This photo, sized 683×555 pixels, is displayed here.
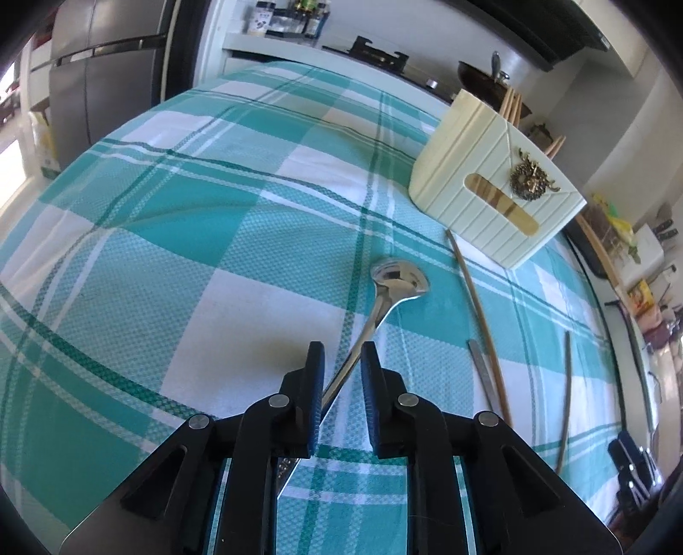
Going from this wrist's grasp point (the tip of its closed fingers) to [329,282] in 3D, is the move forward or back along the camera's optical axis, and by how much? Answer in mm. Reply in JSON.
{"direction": "forward", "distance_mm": 27}

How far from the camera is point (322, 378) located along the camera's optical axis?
9.7 cm

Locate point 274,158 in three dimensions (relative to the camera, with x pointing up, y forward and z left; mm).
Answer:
(109, 210, 57)

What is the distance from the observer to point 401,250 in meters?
0.199

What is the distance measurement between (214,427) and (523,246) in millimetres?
292

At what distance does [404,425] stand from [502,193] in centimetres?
22.1

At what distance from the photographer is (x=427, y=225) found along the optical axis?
232 millimetres

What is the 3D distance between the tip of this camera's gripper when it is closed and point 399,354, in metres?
0.040

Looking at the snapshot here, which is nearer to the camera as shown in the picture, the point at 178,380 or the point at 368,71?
the point at 178,380

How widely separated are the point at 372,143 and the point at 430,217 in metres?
0.138

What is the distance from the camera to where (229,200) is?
0.165 metres

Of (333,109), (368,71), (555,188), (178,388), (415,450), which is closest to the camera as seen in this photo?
(415,450)

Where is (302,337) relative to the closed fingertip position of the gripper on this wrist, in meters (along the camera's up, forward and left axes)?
(0.007, 0.002, 0.019)

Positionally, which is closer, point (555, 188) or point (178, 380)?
point (178, 380)

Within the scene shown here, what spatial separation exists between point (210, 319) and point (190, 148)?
0.538 feet

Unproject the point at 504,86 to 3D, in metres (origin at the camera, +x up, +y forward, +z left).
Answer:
(0.634, 0.543, -0.535)

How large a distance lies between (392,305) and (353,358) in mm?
43

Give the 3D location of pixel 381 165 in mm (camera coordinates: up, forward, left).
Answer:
(130, 271, -47)

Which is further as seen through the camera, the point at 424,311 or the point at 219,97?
the point at 219,97

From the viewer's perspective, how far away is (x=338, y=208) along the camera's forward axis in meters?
0.199

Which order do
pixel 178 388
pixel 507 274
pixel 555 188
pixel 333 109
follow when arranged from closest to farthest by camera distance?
pixel 178 388
pixel 555 188
pixel 507 274
pixel 333 109

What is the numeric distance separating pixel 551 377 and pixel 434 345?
0.164 m

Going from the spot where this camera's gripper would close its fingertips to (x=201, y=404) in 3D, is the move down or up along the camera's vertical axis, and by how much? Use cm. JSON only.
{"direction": "down", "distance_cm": 1.9}

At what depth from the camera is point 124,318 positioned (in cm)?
9.9

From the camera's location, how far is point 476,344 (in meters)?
0.174

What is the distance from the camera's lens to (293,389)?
0.264 feet

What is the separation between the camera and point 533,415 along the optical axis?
15.5 centimetres
